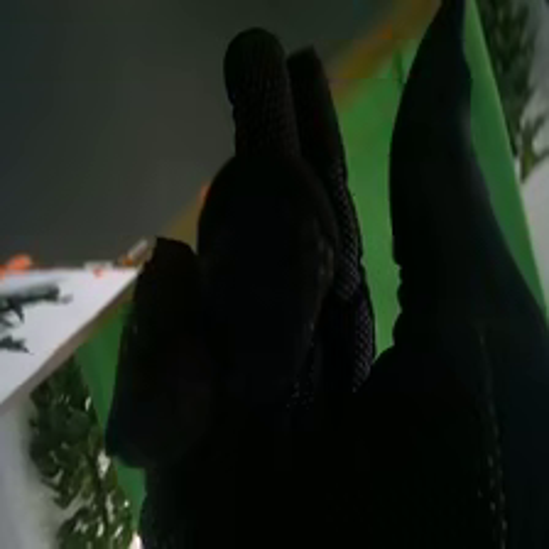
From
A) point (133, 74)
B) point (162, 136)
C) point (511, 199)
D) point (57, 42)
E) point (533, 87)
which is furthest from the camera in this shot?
point (533, 87)

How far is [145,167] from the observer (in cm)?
22.5

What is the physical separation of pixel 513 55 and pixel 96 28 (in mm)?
3088

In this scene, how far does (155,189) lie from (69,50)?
0.455 ft

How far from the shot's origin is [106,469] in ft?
8.83

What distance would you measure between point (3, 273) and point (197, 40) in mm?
175

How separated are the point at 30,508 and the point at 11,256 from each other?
10.302 feet

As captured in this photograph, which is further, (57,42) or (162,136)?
(162,136)

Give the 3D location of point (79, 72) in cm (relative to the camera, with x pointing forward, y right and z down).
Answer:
(13.3, -9.6, -5.5)

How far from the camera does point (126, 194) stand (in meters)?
0.23

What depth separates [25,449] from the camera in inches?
96.14

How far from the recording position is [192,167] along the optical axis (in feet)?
0.91

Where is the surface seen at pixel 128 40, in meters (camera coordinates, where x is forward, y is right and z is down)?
(0.139, -0.075, -0.066)

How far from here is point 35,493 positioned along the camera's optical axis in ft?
7.97

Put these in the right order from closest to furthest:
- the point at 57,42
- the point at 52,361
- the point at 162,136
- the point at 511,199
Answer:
the point at 57,42 → the point at 162,136 → the point at 52,361 → the point at 511,199

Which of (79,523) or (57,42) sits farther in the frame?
(79,523)

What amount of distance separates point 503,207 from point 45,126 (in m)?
1.50

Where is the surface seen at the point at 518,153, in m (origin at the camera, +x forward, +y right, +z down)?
(2.261, 1.985, -0.555)

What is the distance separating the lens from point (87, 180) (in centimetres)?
18.9

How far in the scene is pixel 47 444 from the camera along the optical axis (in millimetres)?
2569

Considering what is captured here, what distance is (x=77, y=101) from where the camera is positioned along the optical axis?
14.3 centimetres

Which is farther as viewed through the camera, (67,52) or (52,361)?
(52,361)

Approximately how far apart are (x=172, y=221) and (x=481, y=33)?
1.42 meters
